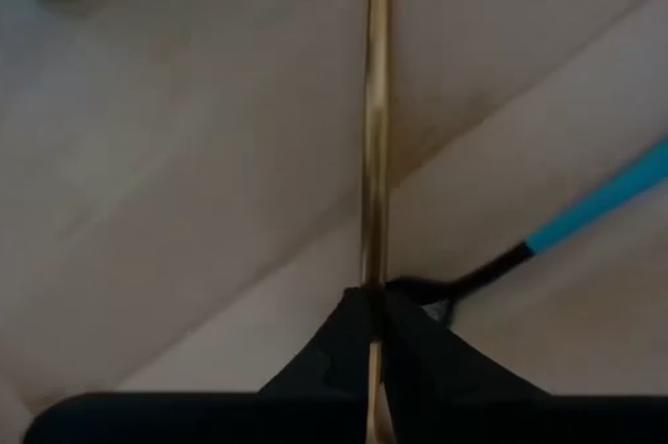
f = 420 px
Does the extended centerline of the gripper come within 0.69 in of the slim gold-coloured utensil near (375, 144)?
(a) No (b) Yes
(a) No
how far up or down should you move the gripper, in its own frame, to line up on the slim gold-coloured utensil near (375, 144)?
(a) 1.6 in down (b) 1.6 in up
(b) 1.6 in up
